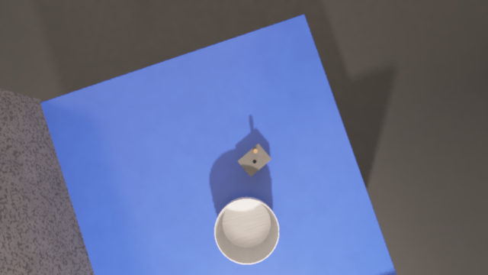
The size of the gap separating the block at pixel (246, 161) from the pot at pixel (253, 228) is 6cm.
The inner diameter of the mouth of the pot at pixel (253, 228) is 17cm.
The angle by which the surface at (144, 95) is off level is 0 deg.
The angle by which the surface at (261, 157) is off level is 0 deg.
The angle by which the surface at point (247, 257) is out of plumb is 4 deg.
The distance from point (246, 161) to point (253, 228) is 20cm.
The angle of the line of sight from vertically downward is 3 deg.
